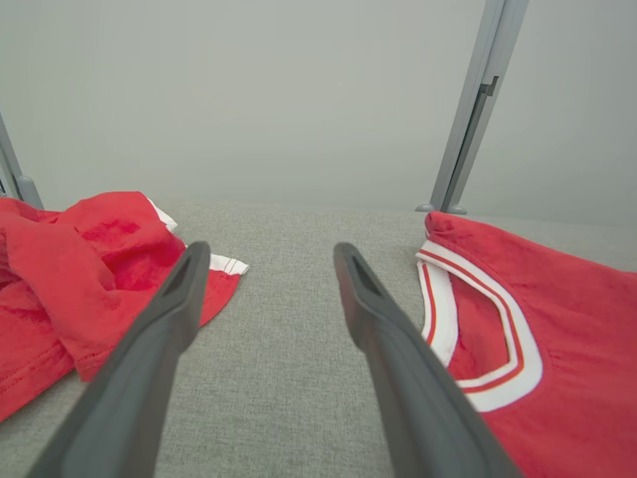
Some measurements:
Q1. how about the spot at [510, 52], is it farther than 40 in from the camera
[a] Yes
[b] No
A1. b

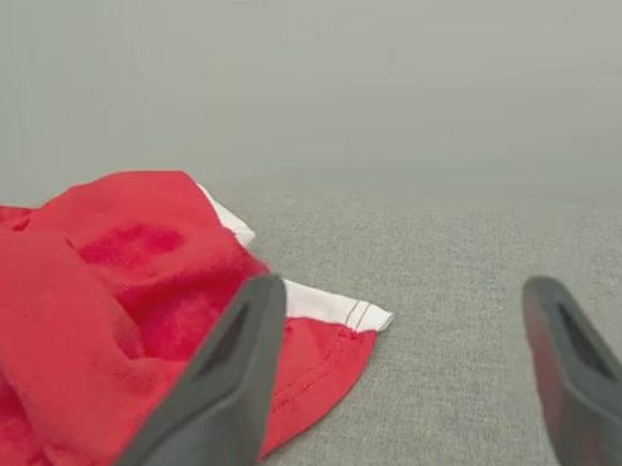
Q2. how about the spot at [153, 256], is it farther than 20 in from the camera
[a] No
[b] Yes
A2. a

